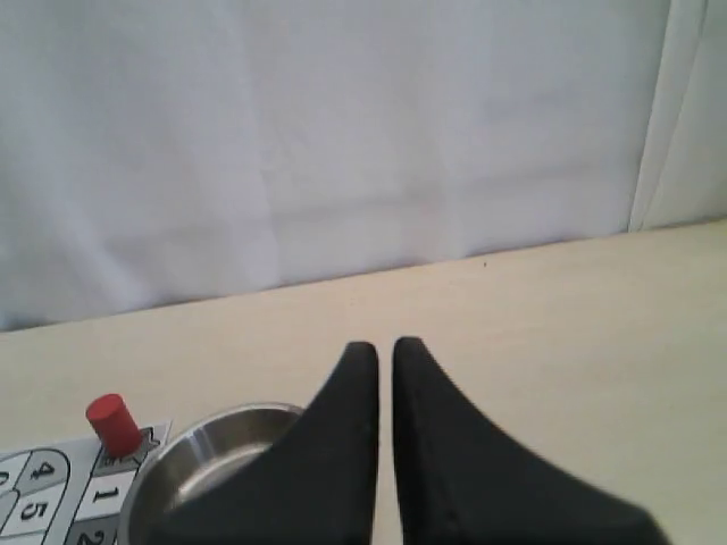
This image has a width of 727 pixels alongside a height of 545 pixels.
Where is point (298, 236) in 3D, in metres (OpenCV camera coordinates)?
(-0.085, -0.017, 0.739)

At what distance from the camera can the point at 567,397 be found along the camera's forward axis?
52.3 cm

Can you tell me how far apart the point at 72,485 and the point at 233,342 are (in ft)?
0.73

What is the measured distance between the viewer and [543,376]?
55.2 cm

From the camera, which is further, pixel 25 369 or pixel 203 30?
pixel 25 369

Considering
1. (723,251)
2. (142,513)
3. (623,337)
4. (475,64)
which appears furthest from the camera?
(723,251)

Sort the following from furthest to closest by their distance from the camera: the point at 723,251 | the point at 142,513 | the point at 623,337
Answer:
1. the point at 723,251
2. the point at 623,337
3. the point at 142,513

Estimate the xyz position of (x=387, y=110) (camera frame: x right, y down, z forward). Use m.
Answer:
(0.030, -0.163, 0.657)

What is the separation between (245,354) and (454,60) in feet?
1.36

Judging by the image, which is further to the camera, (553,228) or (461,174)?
(553,228)

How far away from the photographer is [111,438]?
0.54m

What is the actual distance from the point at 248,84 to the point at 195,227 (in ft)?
0.66

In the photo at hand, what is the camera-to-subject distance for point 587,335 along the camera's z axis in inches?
23.34

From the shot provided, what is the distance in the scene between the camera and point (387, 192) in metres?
0.71

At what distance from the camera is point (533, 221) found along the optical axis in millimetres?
746

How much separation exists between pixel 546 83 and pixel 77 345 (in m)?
0.67

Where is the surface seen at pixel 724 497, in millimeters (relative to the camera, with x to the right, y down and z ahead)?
(268, 184, 416)

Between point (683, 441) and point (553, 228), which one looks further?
point (553, 228)

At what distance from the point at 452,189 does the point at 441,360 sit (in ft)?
0.76

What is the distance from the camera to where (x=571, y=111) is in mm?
668

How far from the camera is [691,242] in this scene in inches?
28.09

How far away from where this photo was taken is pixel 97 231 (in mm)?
721

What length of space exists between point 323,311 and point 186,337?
0.572 feet
